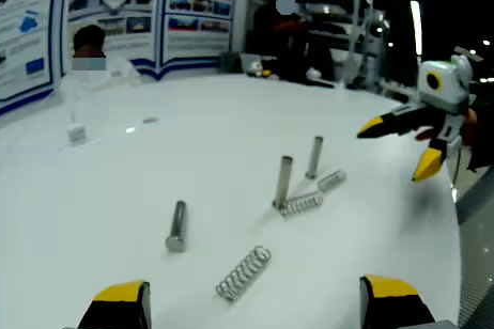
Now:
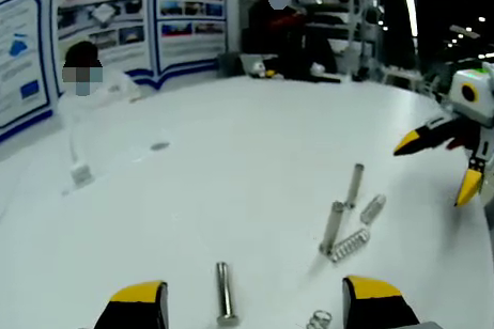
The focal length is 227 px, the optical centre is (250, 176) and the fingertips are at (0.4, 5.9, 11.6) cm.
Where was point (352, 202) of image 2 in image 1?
[313, 173]
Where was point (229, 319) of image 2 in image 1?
[176, 244]
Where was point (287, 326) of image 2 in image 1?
[227, 258]
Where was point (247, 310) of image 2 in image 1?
[195, 241]
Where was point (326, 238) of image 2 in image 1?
[278, 194]
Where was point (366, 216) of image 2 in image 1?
[323, 185]
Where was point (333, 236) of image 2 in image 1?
[284, 191]
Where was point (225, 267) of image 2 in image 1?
[184, 206]
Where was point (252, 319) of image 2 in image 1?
[197, 249]
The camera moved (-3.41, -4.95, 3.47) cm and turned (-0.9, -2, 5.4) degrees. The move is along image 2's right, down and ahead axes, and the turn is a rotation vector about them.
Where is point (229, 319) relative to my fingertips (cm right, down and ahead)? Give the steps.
Same point in image 1: (176, 244)
Lens distortion: too large to triangulate
Depth ≈ 14.6 cm
Right of the camera ≈ -1.6 cm
Down from the camera ≈ 10.8 cm
Offset = (right, down, depth) - fingertips = (-1.6, 10.8, 14.6) - (0.4, 5.9, 11.6) = (-2.0, 4.9, 3.0) cm
Between the fingers? no
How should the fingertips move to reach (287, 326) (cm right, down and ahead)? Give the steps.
Same point in image 1: (227, 258)
Lens distortion: too large to triangulate
Depth ≈ 14.7 cm
Right of the camera ≈ 2.9 cm
Down from the camera ≈ 11.7 cm
Offset = (right, down, depth) - fingertips = (2.9, 11.7, 14.7) - (0.4, 5.9, 11.6) = (2.5, 5.8, 3.1) cm
Between the fingers? no
